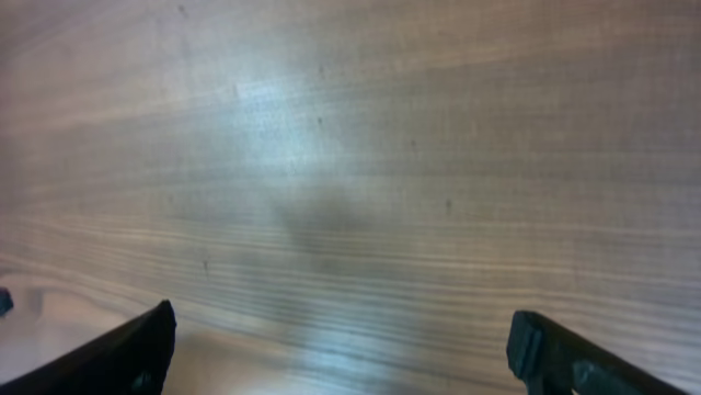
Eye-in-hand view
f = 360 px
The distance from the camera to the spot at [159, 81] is 393 mm.
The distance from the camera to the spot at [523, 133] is 250 mm.
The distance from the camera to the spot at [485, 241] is 265 mm.
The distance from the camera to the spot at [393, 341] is 301 mm.
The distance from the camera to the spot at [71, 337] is 501 mm.
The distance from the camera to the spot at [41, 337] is 536 mm.
